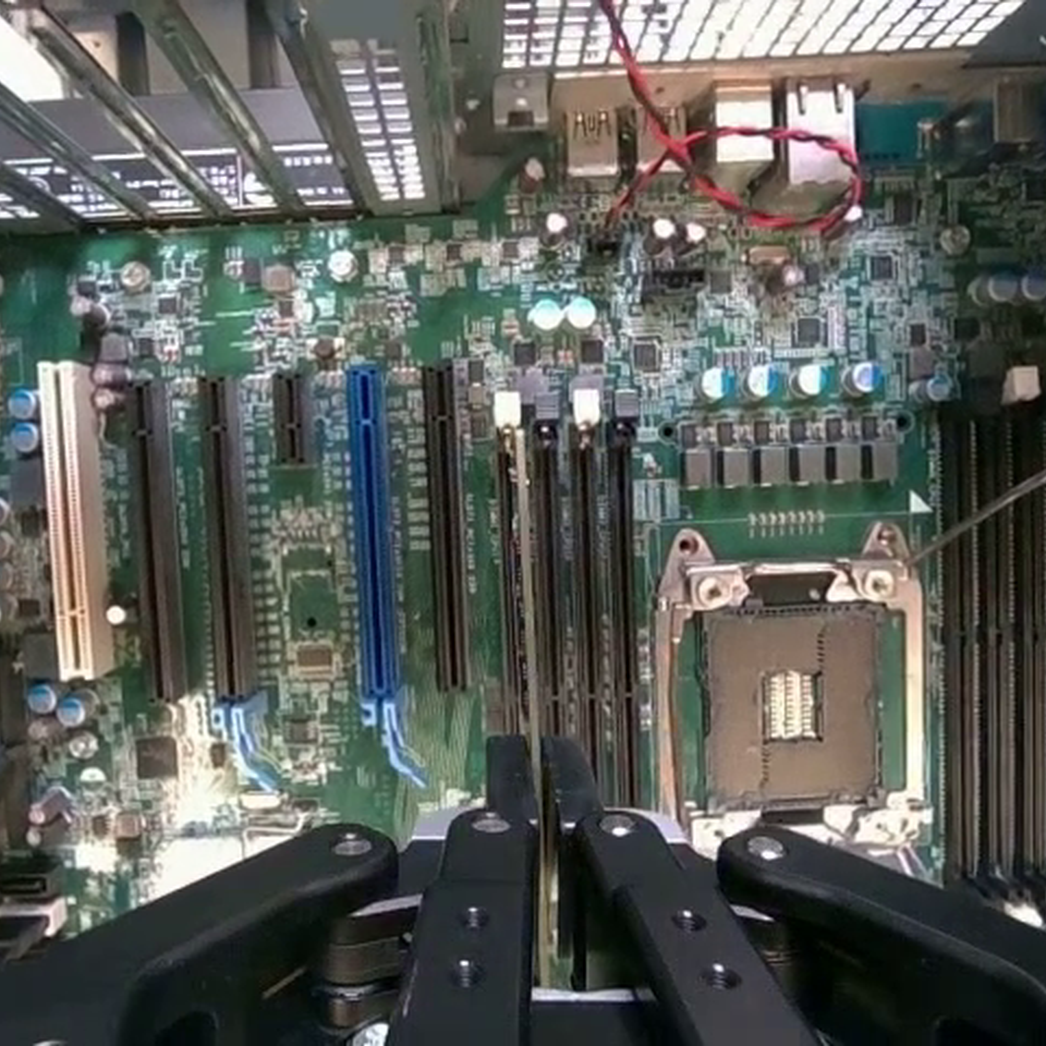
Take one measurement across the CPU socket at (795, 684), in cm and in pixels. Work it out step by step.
Real size ≈ 7.7 cm
Edge pixels: (656, 687), (924, 682)
Size in the image = √((924 - 656)² + (687 - 682)²) = 268 px
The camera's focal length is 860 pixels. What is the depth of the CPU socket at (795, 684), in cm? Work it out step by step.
Depth = focal length × real size / size in the image = 860 × 7.7 / 268 = 24.7 cm
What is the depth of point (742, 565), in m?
0.239
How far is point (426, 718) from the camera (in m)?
0.247
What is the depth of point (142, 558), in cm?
23.7
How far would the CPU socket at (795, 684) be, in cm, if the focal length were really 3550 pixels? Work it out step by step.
Depth = focal length × real size / size in the image = 3550 × 7.7 / 268 = 102.0 cm
